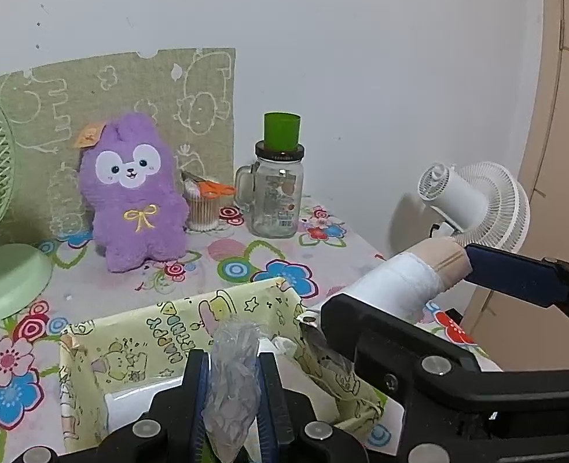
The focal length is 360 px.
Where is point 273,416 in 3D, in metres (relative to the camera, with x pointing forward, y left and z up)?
(0.079, 0.002, -0.045)

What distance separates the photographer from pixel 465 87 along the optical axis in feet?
2.694

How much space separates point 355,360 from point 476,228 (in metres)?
0.770

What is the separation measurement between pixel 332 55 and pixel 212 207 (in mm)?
367

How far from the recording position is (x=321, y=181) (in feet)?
2.408

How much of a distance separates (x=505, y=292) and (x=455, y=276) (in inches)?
1.09

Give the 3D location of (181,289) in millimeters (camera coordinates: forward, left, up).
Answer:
(431, 129, -73)

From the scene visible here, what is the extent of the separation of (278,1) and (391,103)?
13.27 inches

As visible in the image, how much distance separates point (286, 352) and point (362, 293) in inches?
5.47

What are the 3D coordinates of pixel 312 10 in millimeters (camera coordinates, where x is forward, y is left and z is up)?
(549, -66, 394)

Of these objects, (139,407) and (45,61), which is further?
(45,61)

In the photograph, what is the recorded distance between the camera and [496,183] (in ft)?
2.369

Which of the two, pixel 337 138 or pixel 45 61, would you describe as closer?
pixel 45 61

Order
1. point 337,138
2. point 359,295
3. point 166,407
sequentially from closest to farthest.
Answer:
point 166,407 < point 359,295 < point 337,138

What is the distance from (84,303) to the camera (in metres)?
0.387

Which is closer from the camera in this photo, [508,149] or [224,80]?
[224,80]

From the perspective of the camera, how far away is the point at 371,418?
0.199m

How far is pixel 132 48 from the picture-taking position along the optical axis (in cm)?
44.3

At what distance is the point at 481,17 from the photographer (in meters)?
0.736

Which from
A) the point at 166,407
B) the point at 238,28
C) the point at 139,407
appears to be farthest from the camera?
the point at 238,28

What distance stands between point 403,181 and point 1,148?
2.720ft

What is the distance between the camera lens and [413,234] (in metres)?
0.985

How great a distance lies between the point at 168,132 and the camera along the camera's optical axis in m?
0.535
